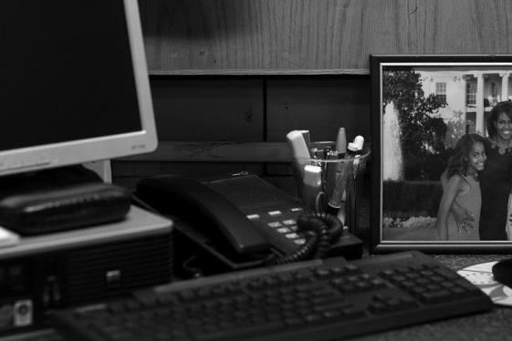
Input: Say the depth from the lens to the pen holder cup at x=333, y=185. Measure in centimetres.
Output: roughly 209.3 centimetres
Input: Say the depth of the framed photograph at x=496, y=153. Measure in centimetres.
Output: roughly 210.3 centimetres
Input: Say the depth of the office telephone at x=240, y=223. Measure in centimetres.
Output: roughly 190.3 centimetres
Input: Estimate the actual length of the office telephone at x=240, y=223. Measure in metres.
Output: roughly 0.276 metres
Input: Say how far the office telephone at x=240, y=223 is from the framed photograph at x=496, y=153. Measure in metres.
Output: roughly 0.398 metres
